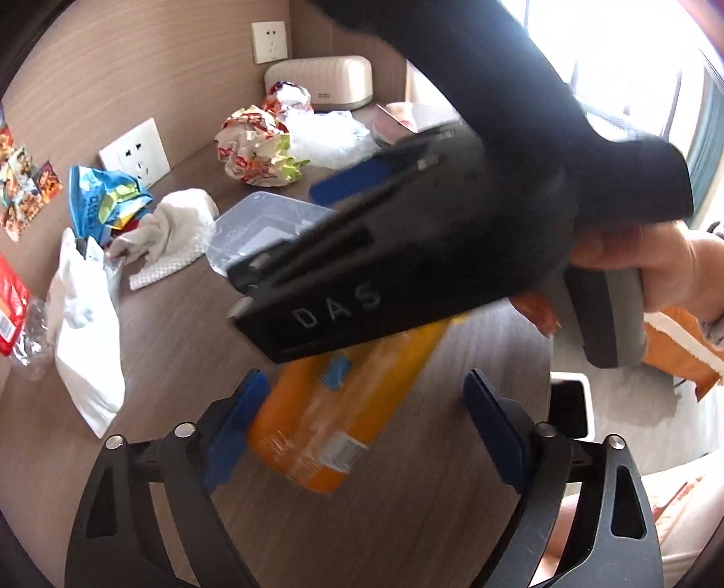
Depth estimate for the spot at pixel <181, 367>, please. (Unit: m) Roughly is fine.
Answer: Roughly 0.12 meters.
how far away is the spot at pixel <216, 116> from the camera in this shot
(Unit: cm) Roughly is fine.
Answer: Roughly 31 centimeters.
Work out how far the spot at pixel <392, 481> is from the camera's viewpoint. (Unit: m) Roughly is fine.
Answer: Roughly 0.09 meters.
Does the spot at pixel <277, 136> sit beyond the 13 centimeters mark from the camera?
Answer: Yep.
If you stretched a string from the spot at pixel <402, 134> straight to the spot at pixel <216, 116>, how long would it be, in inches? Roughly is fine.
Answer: Roughly 12 inches.
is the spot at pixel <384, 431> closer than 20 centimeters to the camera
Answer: Yep.
